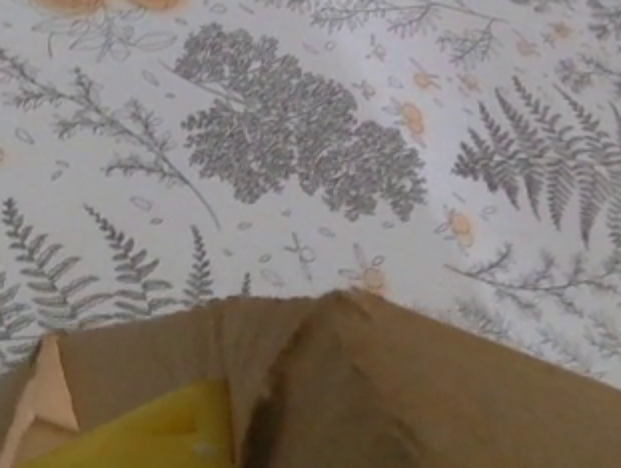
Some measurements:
Question: Quick one: depth of point (446, 139) (centimeters)? Tell me briefly.
Answer: In this image, the depth of point (446, 139) is roughly 39.6 centimetres.

Question: Quick one: depth of point (550, 179) (centimeters)? Tell me briefly.
Answer: In this image, the depth of point (550, 179) is roughly 42.1 centimetres.

Question: Quick one: depth of point (558, 335) (centimeters)? Tell me briefly.
Answer: In this image, the depth of point (558, 335) is roughly 37.9 centimetres.

Question: Quick one: depth of point (376, 145) (centimeters)? Tell me briefly.
Answer: In this image, the depth of point (376, 145) is roughly 37.2 centimetres.

Question: Quick one: depth of point (568, 125) (centimeters)? Tell me briefly.
Answer: In this image, the depth of point (568, 125) is roughly 44.7 centimetres.

Question: Quick one: depth of point (462, 61) (centimeters)? Tell me briefly.
Answer: In this image, the depth of point (462, 61) is roughly 42.6 centimetres.

